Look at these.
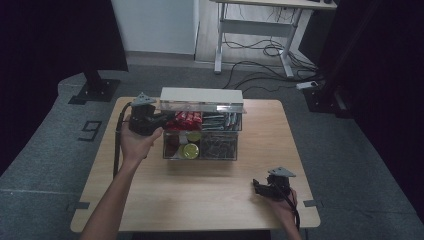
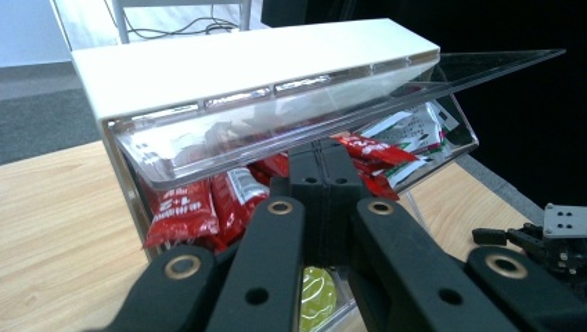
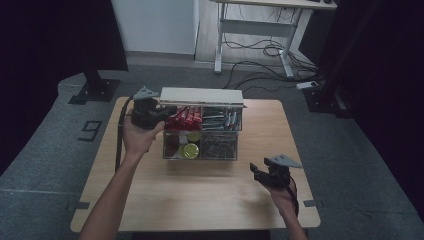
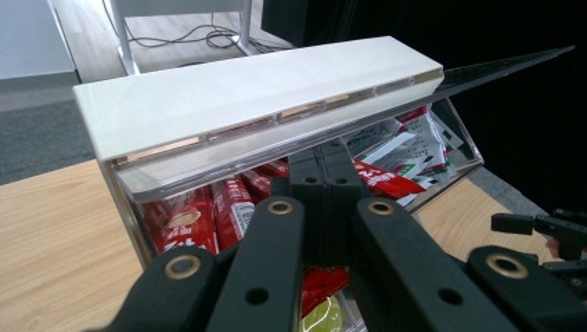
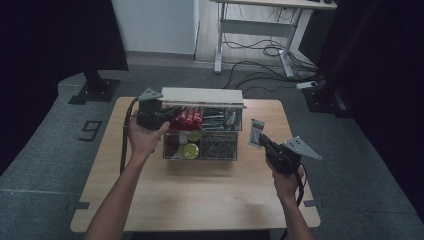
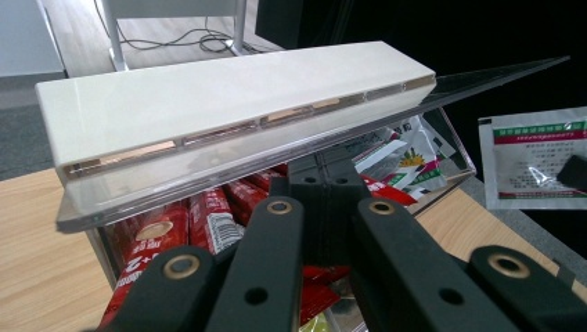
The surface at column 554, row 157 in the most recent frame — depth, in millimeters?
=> 236
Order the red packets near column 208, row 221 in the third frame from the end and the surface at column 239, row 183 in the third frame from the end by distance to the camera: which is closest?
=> red packets near column 208, row 221 in the third frame from the end
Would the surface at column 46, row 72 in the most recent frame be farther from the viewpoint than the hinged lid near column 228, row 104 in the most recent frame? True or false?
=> true
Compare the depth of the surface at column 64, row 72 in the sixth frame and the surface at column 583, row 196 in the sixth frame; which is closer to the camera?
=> surface at column 583, row 196 in the sixth frame
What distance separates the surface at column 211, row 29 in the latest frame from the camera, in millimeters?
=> 2285
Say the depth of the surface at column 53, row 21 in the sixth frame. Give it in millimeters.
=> 1902
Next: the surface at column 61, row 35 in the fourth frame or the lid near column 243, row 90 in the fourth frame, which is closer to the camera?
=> lid near column 243, row 90 in the fourth frame
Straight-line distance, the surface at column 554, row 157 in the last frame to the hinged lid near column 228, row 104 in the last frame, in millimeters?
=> 253
